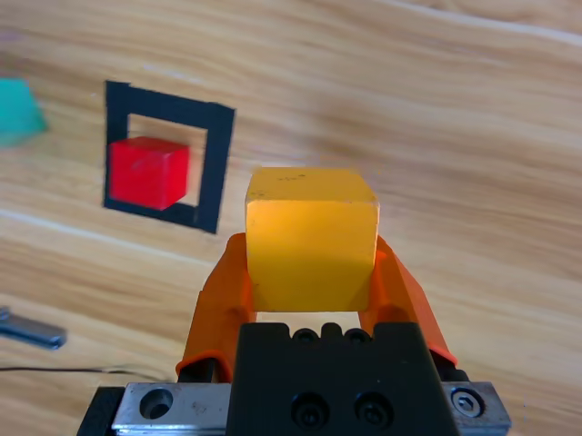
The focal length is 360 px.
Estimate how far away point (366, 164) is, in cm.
26.1
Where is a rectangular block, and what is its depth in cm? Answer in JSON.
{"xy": [311, 241], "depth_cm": 11.7}
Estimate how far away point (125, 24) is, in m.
0.251
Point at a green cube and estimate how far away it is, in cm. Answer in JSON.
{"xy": [16, 109], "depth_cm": 26.1}
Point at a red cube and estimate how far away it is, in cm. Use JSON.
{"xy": [148, 172], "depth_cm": 24.2}
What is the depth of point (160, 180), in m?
0.243
